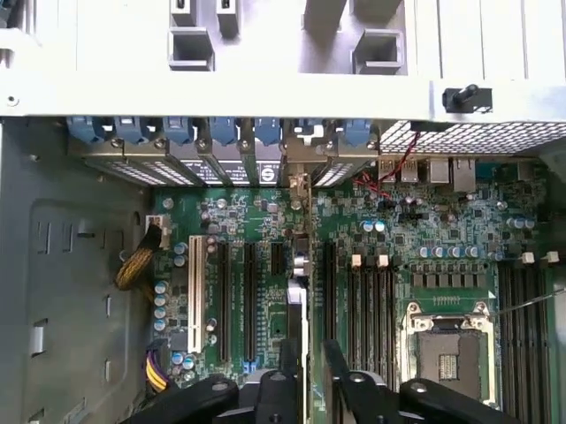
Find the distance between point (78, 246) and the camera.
roughly 179 millimeters
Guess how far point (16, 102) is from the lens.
roughly 122 millimeters
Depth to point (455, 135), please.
roughly 204 millimeters
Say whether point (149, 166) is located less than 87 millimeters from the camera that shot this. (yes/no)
no
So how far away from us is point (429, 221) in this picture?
roughly 282 millimeters
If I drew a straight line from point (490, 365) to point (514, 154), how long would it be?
roughly 167 millimeters
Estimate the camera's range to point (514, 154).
roughly 251 millimeters
